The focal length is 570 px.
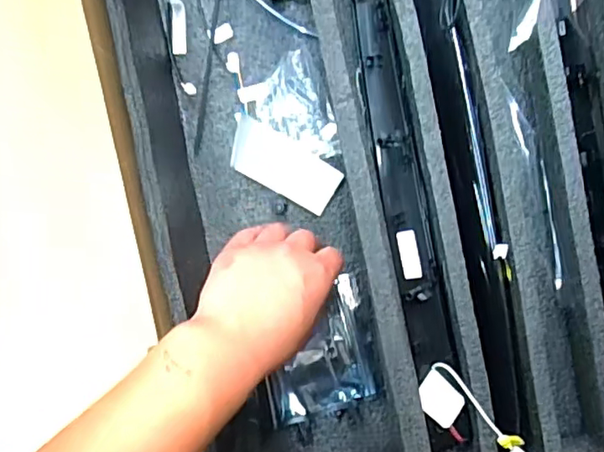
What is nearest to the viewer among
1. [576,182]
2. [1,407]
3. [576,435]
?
[576,182]

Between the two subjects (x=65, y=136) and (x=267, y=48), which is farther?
(x=65, y=136)

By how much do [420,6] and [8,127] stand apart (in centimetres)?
41.1

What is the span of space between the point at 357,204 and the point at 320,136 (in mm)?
116

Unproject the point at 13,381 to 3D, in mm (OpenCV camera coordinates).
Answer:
(-274, 150, 574)

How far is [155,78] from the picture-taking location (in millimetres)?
498

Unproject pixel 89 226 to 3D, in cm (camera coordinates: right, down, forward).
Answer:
(-21.5, 0.1, 61.0)

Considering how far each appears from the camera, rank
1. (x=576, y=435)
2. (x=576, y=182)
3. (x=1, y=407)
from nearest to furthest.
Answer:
(x=576, y=182)
(x=576, y=435)
(x=1, y=407)

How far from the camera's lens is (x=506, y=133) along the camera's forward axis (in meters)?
0.43

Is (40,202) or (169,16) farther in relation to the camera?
(40,202)

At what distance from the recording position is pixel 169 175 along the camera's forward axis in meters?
0.48

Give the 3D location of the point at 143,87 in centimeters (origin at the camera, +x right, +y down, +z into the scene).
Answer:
(-12.2, -10.8, 46.5)

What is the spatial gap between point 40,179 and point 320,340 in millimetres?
320

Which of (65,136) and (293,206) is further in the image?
(65,136)

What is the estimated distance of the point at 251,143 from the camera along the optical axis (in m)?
0.54

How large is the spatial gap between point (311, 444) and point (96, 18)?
41.2cm

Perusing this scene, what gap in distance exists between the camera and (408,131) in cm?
46.9

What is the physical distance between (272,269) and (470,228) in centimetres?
17.0

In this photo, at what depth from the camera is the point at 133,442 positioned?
0.32 meters

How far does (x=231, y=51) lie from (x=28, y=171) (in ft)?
0.78

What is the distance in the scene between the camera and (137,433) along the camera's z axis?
12.63 inches

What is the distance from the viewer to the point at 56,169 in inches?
23.88

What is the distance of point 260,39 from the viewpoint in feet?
1.76
